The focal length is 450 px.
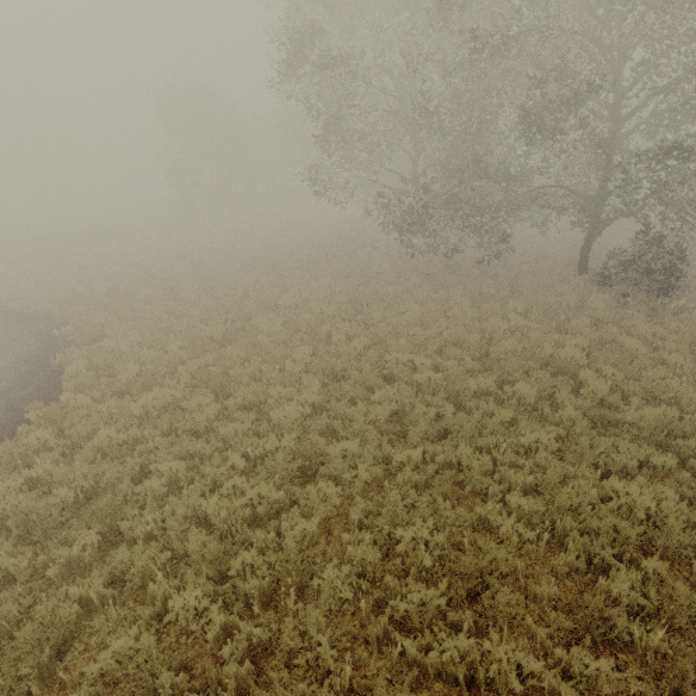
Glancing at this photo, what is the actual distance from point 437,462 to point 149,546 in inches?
179

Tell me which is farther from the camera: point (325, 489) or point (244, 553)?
point (325, 489)

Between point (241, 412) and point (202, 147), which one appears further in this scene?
point (202, 147)

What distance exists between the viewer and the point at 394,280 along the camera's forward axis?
62.2ft

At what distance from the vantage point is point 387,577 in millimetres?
5394

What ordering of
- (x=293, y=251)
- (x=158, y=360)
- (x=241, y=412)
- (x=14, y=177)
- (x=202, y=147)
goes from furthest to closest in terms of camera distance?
(x=14, y=177) > (x=202, y=147) > (x=293, y=251) > (x=158, y=360) > (x=241, y=412)

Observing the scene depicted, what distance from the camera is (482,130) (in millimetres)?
19489

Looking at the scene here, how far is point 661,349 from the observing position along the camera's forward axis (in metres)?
11.5

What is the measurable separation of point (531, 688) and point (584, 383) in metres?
6.96

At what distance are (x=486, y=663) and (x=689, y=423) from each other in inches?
244

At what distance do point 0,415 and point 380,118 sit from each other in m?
17.3

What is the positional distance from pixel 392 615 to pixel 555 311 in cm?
1166

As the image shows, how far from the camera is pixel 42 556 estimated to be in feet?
19.5

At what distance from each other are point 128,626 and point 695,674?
5.81m

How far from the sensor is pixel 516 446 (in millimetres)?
7906

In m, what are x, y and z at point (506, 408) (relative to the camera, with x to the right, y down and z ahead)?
(3.40, 1.30, 9.65)

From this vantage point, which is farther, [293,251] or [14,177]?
[14,177]

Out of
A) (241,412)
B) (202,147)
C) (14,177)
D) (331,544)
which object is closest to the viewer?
(331,544)

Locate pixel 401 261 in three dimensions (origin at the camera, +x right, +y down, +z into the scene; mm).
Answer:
(2619, -4281, 22142)

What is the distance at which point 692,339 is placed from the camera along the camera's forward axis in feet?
38.1

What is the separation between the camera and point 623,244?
2520 centimetres

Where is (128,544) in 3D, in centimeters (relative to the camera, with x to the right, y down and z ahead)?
(-305, 272, 619)
